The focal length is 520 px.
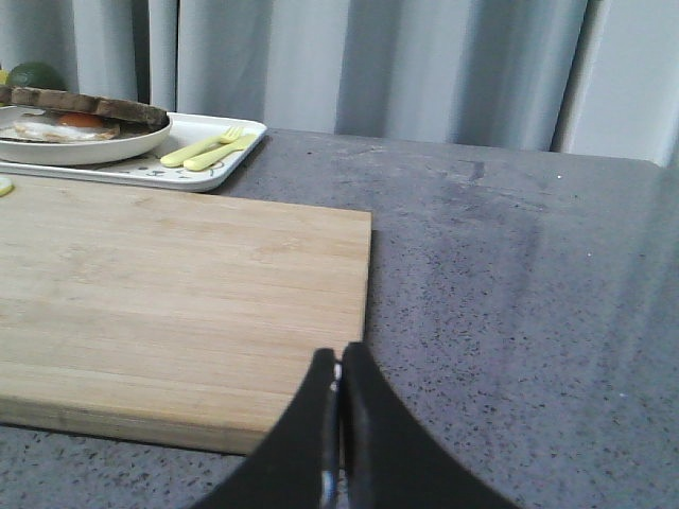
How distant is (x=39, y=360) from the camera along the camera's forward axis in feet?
0.736

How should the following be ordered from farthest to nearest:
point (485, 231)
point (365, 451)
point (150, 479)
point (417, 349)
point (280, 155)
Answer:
point (280, 155)
point (485, 231)
point (417, 349)
point (150, 479)
point (365, 451)

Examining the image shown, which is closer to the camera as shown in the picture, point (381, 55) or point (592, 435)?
point (592, 435)

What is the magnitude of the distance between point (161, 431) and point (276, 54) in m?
0.610

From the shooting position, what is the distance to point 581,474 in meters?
0.210

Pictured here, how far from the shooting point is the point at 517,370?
26.6 centimetres

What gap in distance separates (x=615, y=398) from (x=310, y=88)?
580 millimetres

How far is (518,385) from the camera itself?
25.6 centimetres

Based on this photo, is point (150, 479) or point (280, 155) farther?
point (280, 155)

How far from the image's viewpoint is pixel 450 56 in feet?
2.277

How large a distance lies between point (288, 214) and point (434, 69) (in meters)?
0.413

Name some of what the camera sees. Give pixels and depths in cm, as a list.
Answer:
- wooden cutting board [170, 276]: 29.7 cm

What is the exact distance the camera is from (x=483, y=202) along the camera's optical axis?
0.506 metres

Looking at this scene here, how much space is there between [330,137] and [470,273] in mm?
389

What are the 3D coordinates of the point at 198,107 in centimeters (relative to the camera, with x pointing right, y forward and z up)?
(-19.4, 74.2, 19.1)

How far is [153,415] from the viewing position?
203 mm

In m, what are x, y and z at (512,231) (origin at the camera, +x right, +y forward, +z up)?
(0.148, 0.439, 0.009)

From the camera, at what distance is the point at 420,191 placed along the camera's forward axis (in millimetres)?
521
